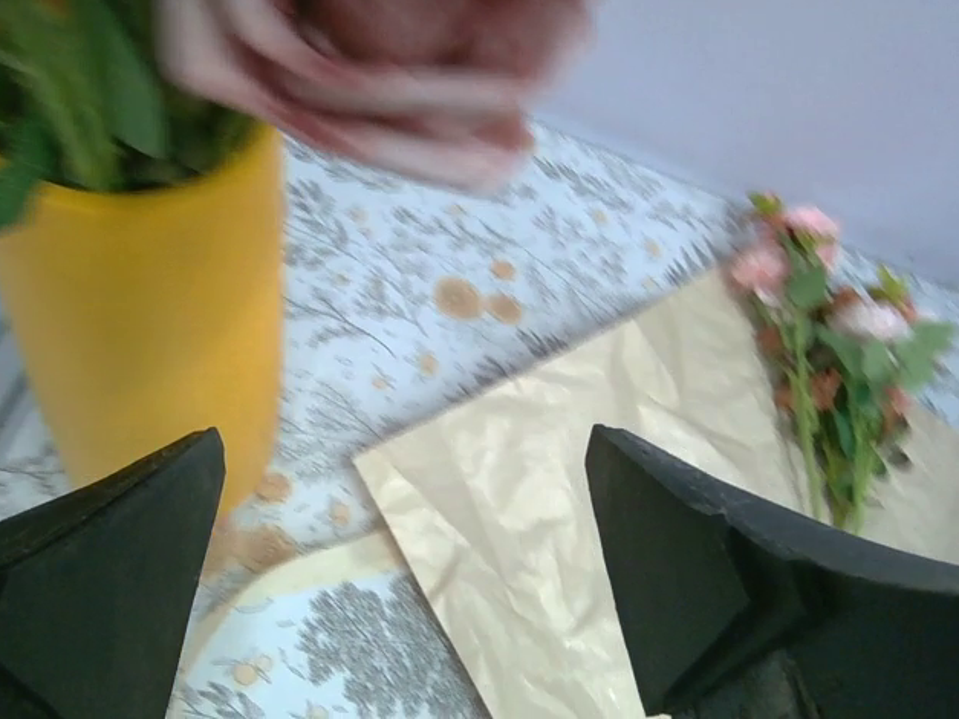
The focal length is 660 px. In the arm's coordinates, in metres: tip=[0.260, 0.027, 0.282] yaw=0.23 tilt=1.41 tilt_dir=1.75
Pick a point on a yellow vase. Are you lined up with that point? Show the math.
Yellow vase: pixel (133, 274)
Spot straight below the gripper: (278, 621)
Offset right in the picture ≈ -0.070 m
Offset up in the picture ≈ 0.049 m
Picture right, in the arm's axes = (cos(yaw), sin(yaw)) = (cos(0.23), sin(0.23)) = (0.974, 0.228)
Picture up, in the arm's axes = (-sin(yaw), cos(yaw)) = (-0.228, 0.974)
Move = offset right × picture right + offset up × picture up = -0.070 × (0.974, 0.228) + 0.049 × (-0.228, 0.974) = (-0.079, 0.032) m
Target = tip + move = (0.260, 0.027) + (-0.079, 0.032) = (0.181, 0.059) m
Length of the move = √((-0.079)² + 0.032²) = 0.085 m
Lined up (within 0.02 m)? 0.085 ≥ 0.02, so no
